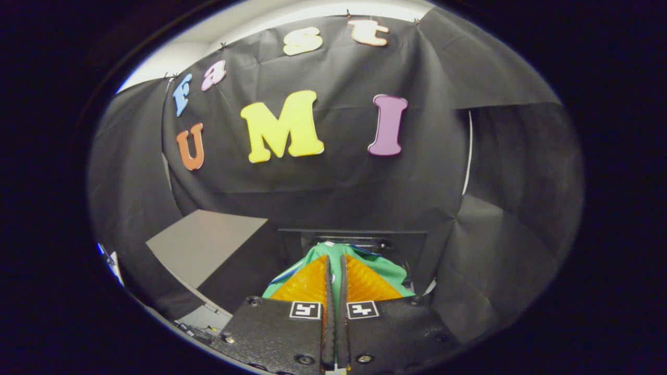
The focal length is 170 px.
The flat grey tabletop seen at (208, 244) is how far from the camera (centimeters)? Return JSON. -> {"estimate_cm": 29.3}
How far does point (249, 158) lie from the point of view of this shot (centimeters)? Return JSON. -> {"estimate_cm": 68.4}
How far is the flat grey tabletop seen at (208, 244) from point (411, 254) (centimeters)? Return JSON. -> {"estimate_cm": 49.7}
